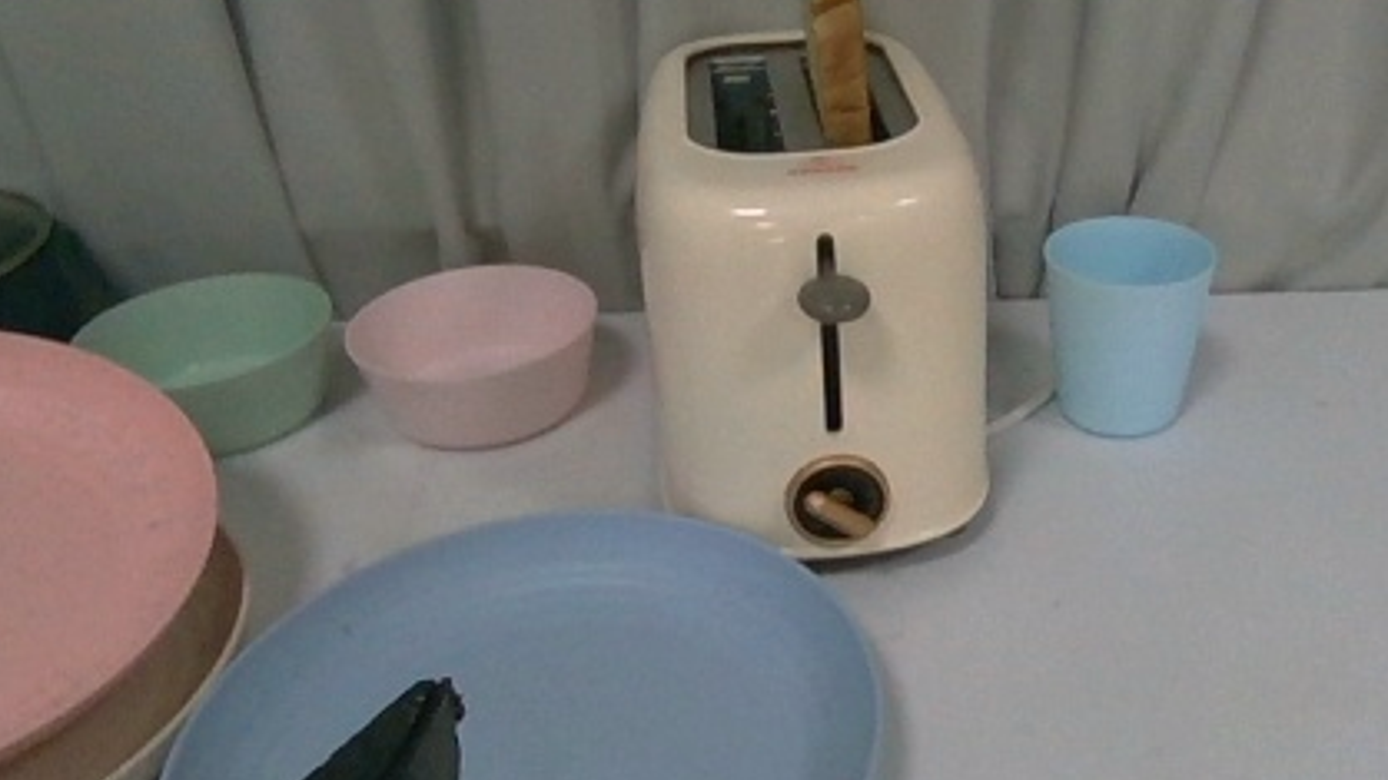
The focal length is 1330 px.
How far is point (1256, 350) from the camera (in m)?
0.678
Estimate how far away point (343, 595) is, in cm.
48.7
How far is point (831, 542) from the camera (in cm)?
50.7
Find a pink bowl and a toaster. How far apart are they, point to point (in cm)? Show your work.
Pink bowl: pixel (473, 343), depth ~ 67.8 cm
Toaster: pixel (811, 267), depth ~ 46.1 cm
Offset in the image plane ~ 17.9 cm
Depth offset = 67.8 - 46.1 = 21.7 cm
Distance = sqrt(offset in the image plane**2 + depth offset**2) = sqrt(17.9**2 + 21.7**2) = 28.1 cm
